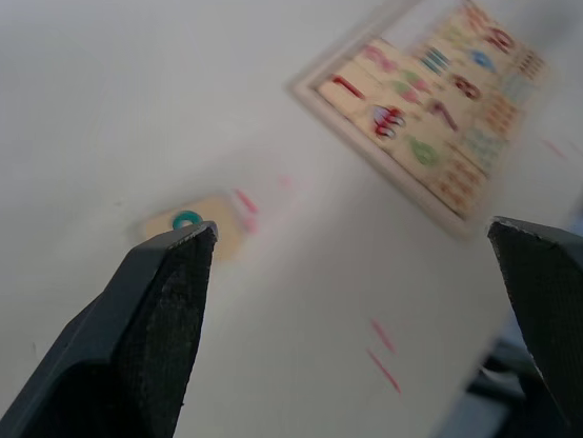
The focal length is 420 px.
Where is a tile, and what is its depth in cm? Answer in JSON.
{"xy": [350, 87], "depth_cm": 24.2}
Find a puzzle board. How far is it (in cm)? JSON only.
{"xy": [430, 90], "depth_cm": 26.3}
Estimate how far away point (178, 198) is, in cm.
18.3
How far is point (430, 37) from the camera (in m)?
0.29
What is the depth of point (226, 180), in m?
0.20
